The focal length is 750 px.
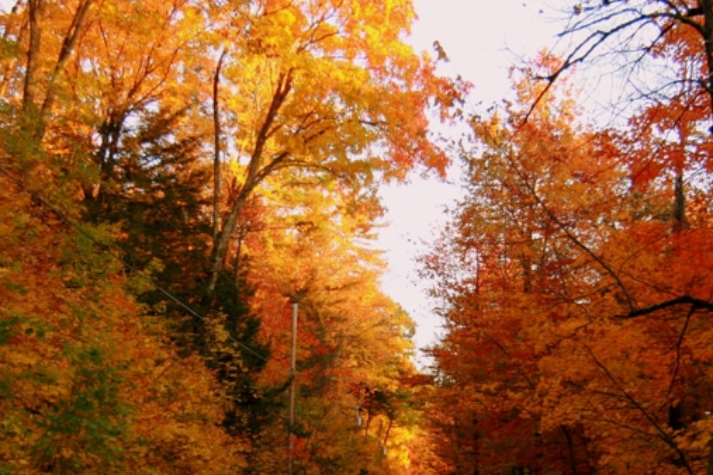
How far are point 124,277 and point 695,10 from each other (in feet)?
31.7

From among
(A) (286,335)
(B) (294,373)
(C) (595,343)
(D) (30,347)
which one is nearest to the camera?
(D) (30,347)

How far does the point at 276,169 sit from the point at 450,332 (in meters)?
7.26

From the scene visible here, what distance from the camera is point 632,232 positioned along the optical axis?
1268 cm

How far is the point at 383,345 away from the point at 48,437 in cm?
2601

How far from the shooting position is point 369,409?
4102cm

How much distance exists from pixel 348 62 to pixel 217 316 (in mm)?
7944

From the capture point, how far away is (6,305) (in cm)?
868

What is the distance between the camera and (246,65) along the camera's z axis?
21.5 metres

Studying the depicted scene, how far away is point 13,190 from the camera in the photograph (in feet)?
38.5

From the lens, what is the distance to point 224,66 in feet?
71.3

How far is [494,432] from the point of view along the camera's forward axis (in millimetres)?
20716

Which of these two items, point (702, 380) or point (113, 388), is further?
point (702, 380)

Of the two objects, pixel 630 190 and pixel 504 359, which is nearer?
pixel 630 190

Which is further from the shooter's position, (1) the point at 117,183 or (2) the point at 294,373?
(2) the point at 294,373

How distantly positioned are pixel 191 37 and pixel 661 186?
1224 centimetres

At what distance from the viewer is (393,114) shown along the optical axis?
2123 cm

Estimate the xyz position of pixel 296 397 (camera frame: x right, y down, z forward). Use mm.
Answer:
(-2166, 5814, 26944)

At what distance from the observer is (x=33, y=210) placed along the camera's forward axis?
1241cm

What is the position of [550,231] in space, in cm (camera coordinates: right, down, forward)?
(337, -9, 1294)

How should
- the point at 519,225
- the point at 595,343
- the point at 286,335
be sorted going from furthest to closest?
1. the point at 286,335
2. the point at 519,225
3. the point at 595,343

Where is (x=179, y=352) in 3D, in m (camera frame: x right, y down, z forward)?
(-3.93, 2.59, 16.80)

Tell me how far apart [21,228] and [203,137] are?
44.6 feet
